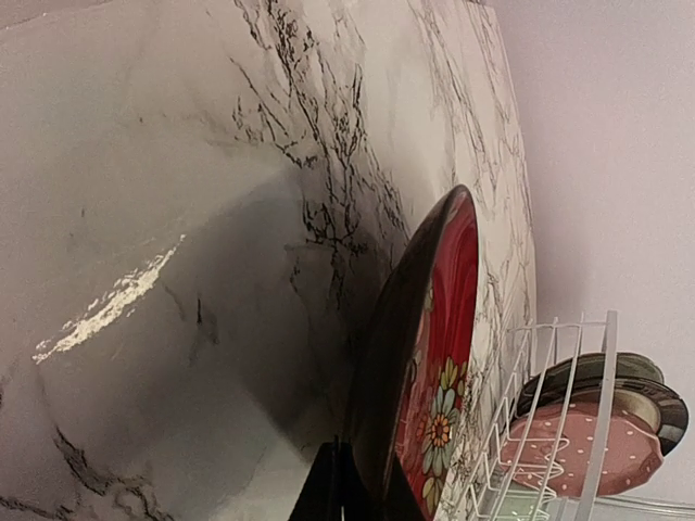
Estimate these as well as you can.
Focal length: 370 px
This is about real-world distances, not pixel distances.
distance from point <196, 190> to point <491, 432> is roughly 38 cm
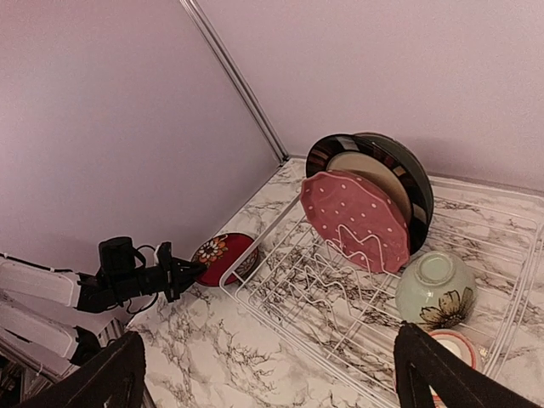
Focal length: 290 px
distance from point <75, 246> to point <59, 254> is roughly 5 cm
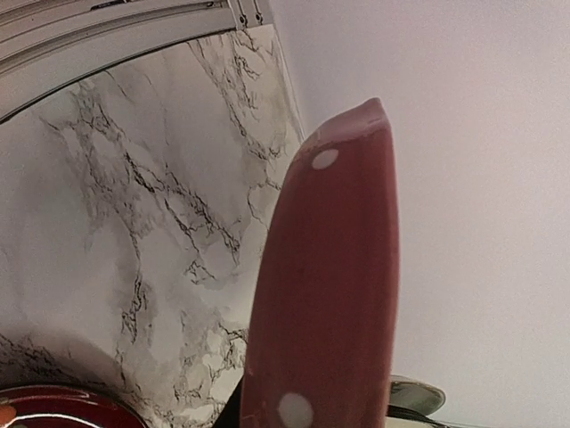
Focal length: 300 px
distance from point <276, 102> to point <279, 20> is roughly 10 cm
